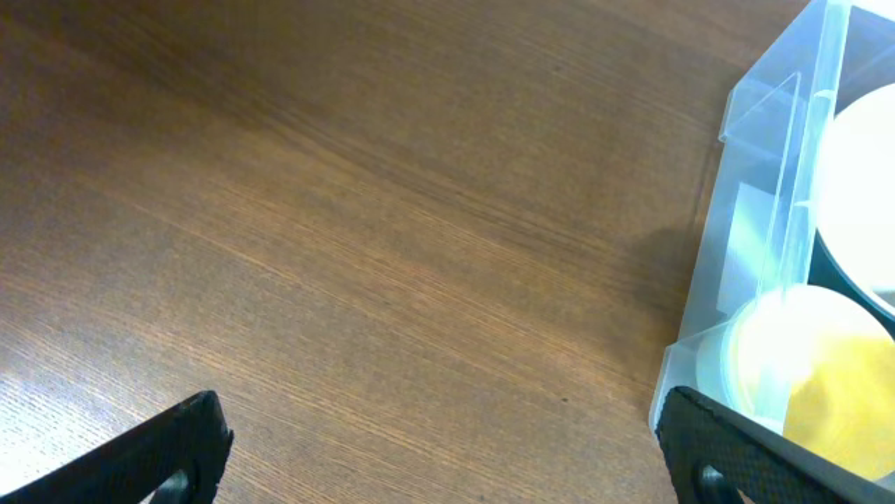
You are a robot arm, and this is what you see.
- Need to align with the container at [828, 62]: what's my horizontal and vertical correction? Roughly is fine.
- Right 24 cm / up 6 cm.
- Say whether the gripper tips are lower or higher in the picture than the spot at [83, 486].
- Higher.
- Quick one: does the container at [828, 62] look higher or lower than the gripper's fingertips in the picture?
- Higher.
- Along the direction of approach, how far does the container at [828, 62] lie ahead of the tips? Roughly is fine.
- 24 cm.
